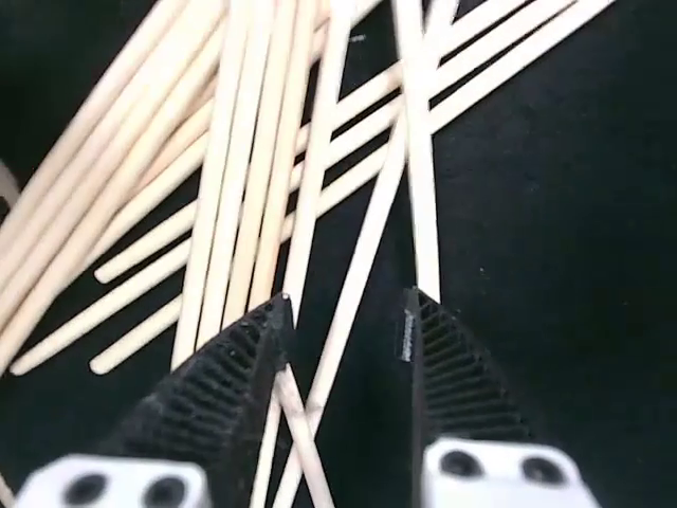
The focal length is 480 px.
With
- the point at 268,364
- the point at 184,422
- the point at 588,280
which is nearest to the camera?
the point at 184,422

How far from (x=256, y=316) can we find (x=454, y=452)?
0.06 m

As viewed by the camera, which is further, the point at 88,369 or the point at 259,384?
the point at 88,369

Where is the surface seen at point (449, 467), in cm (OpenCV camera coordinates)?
(1.6, 3.5, 7.8)

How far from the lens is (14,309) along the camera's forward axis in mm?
138

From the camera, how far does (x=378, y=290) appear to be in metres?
0.14

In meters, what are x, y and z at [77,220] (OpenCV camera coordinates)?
(-0.077, -0.009, 0.135)

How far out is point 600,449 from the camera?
15.1 centimetres

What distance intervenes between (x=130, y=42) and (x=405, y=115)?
76 mm

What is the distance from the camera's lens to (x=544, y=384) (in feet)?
0.48

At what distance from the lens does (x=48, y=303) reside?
138 millimetres

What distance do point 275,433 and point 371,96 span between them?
0.10 metres

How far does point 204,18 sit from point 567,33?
97mm

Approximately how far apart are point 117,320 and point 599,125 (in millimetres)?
150

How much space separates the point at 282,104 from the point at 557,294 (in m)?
0.10

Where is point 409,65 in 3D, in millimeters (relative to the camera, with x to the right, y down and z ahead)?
(16, -51, 128)

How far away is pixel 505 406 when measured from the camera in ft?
0.30

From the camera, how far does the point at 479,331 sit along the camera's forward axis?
0.472 feet

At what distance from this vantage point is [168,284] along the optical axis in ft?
0.46

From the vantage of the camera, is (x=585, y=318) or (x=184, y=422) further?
(x=585, y=318)

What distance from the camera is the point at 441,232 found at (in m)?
0.14

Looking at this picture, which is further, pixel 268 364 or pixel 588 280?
pixel 588 280

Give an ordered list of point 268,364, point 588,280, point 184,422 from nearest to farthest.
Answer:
point 184,422
point 268,364
point 588,280
